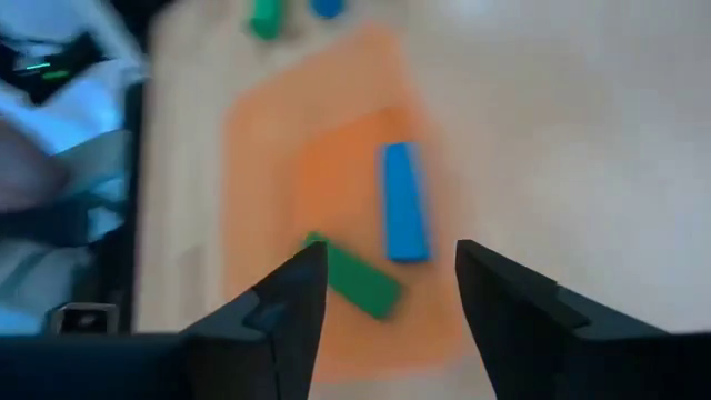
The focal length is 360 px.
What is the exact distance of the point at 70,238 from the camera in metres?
0.416

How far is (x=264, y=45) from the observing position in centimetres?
36.4

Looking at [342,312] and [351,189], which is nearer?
[342,312]

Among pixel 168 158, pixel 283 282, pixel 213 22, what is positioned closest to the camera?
pixel 283 282

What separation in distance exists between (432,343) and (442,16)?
23.0cm

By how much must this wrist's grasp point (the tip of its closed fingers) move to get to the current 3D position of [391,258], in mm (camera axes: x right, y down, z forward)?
(13, 18, 109)

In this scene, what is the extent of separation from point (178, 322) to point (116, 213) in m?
0.164

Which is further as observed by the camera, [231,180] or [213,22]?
[213,22]

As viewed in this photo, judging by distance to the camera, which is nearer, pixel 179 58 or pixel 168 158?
pixel 168 158

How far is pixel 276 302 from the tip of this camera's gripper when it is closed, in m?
0.049

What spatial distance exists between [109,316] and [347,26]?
1.120 feet

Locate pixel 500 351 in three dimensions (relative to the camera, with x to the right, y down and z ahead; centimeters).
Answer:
(3.3, 3.4, 8.0)

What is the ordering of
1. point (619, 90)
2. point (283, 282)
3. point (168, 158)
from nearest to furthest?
point (283, 282)
point (619, 90)
point (168, 158)

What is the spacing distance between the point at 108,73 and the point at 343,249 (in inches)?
19.41

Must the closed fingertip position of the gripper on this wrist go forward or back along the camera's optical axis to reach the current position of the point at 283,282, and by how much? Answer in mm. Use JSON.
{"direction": "back", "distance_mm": 34}

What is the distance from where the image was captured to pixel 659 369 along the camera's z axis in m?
0.042

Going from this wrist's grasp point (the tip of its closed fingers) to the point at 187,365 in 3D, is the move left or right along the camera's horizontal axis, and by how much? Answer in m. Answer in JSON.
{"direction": "left", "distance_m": 0.027}

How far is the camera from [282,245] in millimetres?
274

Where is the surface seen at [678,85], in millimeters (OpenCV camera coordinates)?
(169, -58, 185)

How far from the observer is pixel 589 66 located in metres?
0.208

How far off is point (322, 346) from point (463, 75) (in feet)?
0.674

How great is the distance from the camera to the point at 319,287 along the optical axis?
87 millimetres

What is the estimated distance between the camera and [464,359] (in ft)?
0.640

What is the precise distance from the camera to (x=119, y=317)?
33.1cm

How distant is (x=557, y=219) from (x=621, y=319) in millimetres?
149

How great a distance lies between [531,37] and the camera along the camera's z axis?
23.1cm

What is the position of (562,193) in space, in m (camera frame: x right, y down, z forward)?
(0.115, -0.002, 0.196)
